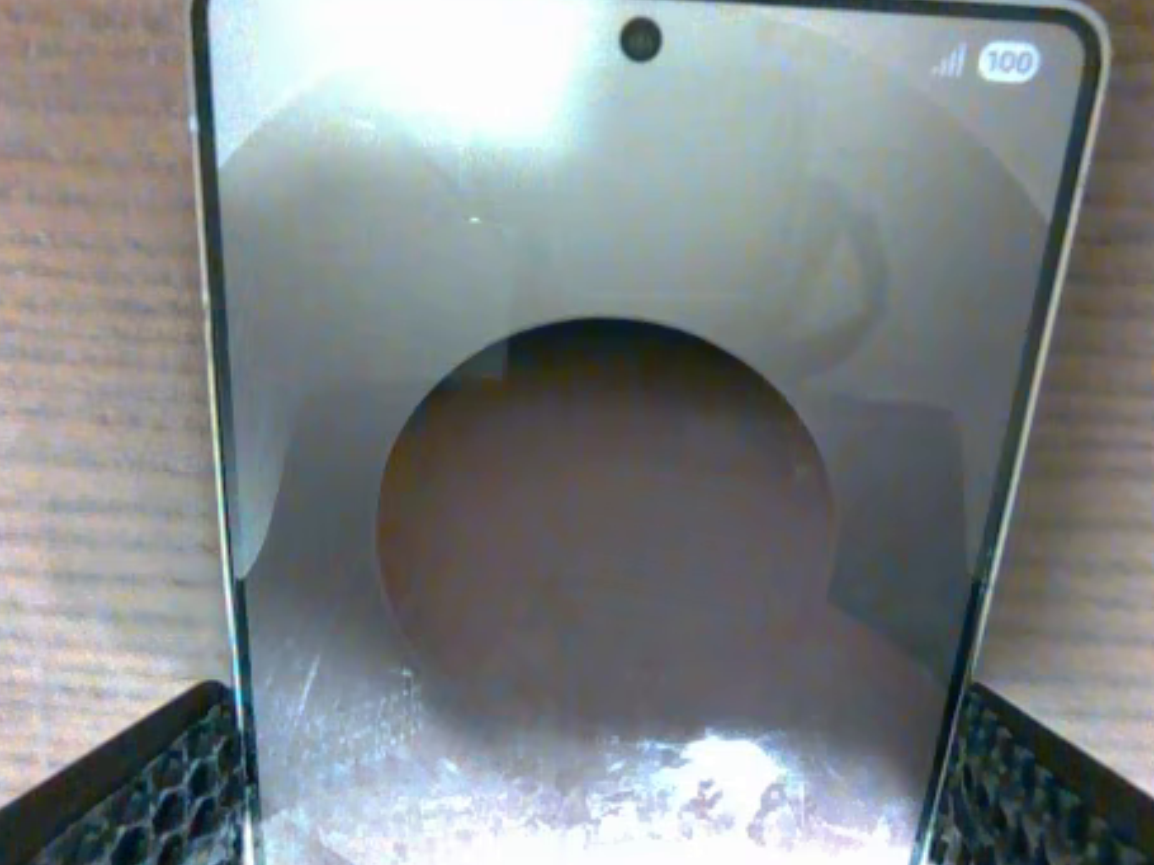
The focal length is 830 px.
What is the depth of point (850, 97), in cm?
7.5
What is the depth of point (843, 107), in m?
0.076
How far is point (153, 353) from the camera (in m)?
0.091
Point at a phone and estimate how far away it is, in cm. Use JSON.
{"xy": [642, 229], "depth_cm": 7.9}
